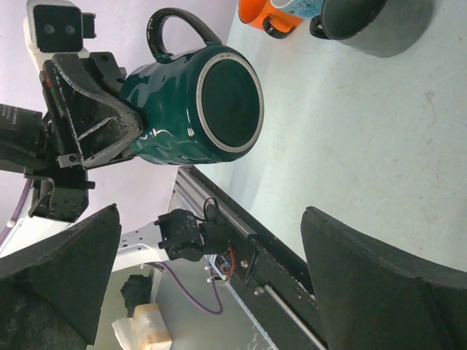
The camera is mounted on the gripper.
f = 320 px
1. Is the fingertip distance to the dark cup at (379, 27) shorter than 20 centimetres? Write 1 for yes and 0 for no.
0
2. How far does the orange mug at (259, 14) sit to either side of the jaws? Roughly is fine. Write numbers in words.
Right: eight centimetres.
3. how far left-right is the teal mug at (194, 91) relative to the hand
Roughly is fine. Write numbers in words.
Left: one centimetre.
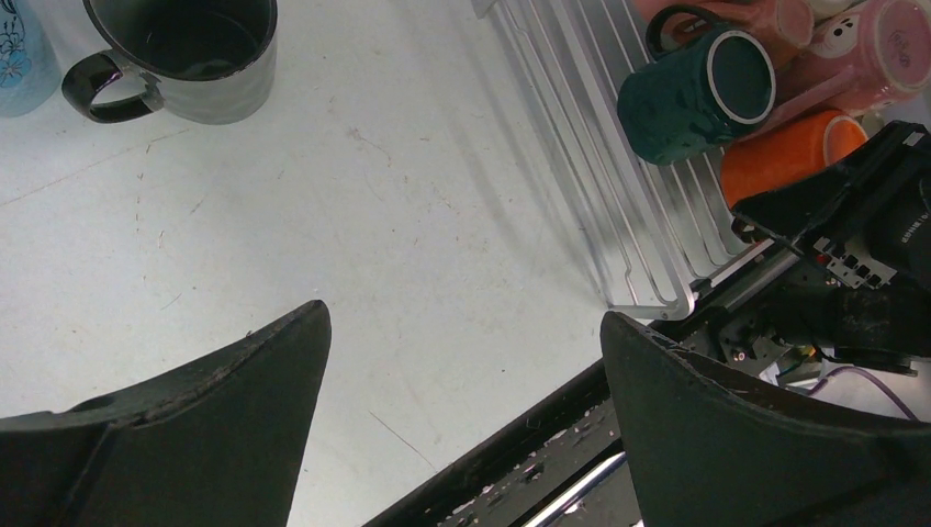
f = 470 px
4. Is the fingertip distance to the mug at (192, 44) shorter than 70 centimetres? Write 1 for yes and 0 for no.
1
5. How far does the blue cup at (30, 74) sit to either side of the jaws? Roughly is fine. Write numbers in words.
Left: twenty-three centimetres.
